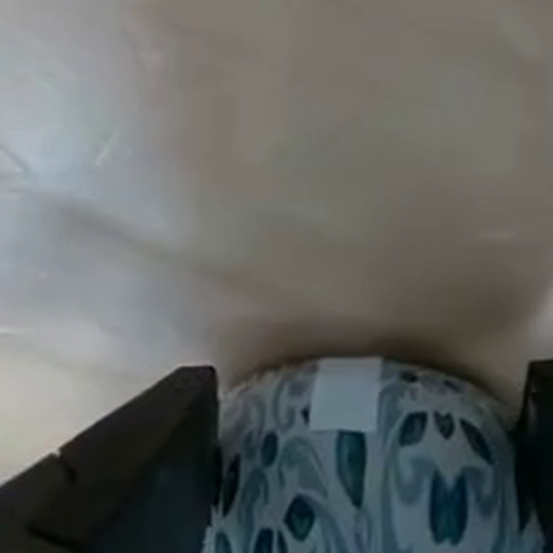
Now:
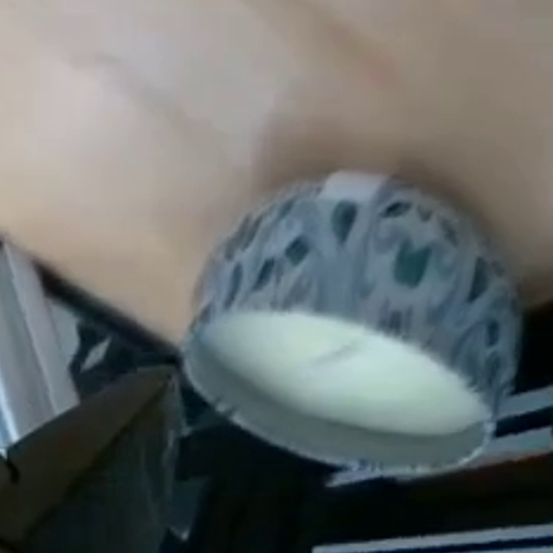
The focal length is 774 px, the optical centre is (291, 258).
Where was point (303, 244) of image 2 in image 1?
[306, 506]
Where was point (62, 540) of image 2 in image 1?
on the gripper
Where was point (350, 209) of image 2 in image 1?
[356, 444]
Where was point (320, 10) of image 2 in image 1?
[259, 223]
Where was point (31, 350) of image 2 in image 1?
out of view
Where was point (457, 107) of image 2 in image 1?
[458, 292]
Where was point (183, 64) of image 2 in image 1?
[97, 296]
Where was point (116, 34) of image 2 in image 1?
[4, 278]
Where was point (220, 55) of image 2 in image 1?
[142, 282]
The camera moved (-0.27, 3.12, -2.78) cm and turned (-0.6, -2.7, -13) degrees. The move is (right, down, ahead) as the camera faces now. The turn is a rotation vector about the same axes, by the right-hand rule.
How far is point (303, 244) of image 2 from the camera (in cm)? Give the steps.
In image 1: (306, 506)
Lens distortion: small
Without the rotation = (306, 506) rotated by (0.6, 2.7, 13) degrees = (287, 498)
Disparity in y = 498 - 244 = 254 px
Pixels from centre = 498 - 258 = 240 px
Depth = (focal length * move down - pixels from centre * move ahead) / disparity = (774 * 3.12 - 240 * (-2.78)) / 254 = (2414.88 - (-667.2)) / 254 = 3082.08 / 254 = 12.1 cm
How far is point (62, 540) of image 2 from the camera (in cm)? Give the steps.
In image 1: it moves with the camera, so can't triangulate
Depth by eye ≈ 6.6 cm
